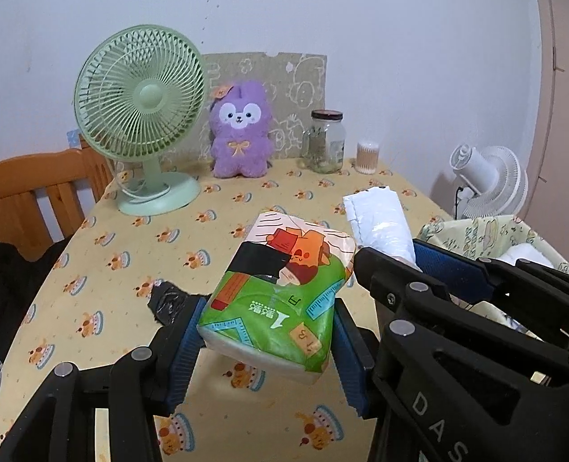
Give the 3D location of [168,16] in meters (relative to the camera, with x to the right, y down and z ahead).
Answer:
(-0.256, -0.498, 0.449)

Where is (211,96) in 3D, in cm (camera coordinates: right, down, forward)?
(-16.8, -31.9, 57.9)

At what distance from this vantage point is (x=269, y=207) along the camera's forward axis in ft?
1.575

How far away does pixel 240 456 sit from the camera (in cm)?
15.5

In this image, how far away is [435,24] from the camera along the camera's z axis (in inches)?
22.07

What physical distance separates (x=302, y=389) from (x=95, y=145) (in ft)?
1.334

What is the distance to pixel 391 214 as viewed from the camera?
5.50 inches

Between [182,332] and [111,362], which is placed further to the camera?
[111,362]

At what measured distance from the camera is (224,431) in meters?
0.172

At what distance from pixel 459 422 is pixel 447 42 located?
966mm

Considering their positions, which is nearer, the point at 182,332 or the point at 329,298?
the point at 182,332

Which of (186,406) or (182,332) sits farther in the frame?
(186,406)

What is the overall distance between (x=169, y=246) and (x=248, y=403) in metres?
0.257

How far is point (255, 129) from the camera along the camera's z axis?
22.10 inches

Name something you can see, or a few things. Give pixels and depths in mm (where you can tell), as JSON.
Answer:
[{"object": "green desk fan", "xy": [139, 114], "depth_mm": 324}, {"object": "purple plush toy", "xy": [241, 130], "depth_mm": 551}, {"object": "bag", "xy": [381, 225], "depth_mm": 135}, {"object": "cotton swab tub", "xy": [368, 156], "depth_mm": 622}, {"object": "glass jar", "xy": [326, 140]}, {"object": "yellow patterned tablecloth", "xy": [153, 257], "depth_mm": 354}]

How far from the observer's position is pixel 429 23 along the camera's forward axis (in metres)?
0.558

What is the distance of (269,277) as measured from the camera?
11.7cm

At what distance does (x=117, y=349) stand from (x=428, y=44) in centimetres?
98.0
